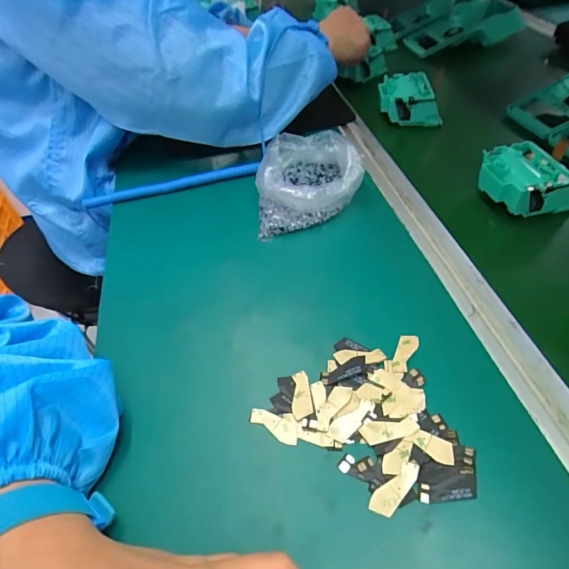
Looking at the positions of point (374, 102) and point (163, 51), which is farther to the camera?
point (374, 102)

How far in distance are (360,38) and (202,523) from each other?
63.3 centimetres

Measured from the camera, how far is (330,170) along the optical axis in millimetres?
459

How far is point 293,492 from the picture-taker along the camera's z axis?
9.58 inches

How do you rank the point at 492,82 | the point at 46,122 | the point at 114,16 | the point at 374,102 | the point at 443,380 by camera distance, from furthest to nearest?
the point at 492,82
the point at 374,102
the point at 46,122
the point at 114,16
the point at 443,380

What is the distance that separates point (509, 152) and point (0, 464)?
0.488m

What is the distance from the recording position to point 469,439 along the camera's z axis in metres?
0.253

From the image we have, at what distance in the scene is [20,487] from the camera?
7.72 inches

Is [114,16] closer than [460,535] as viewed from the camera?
No

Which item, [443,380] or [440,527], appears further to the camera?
[443,380]

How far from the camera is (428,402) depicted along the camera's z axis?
0.271 metres

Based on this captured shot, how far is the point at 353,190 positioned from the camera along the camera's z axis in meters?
0.405

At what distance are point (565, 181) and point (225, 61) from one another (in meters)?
0.348

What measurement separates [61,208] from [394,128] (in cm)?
46.9

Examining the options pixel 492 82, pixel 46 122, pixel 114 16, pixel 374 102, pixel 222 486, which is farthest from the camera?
pixel 492 82

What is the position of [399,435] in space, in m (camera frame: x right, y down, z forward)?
(0.075, 0.098, 0.256)

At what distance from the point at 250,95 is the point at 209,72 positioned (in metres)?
0.046

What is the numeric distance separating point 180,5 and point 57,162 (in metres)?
0.233

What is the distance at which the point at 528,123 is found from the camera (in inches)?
20.64

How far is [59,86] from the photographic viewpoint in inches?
17.23

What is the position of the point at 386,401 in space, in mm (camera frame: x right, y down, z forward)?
(70, 81, 271)

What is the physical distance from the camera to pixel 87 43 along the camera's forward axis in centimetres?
38.6

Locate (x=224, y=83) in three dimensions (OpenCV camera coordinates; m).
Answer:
(-0.062, -0.208, 0.406)
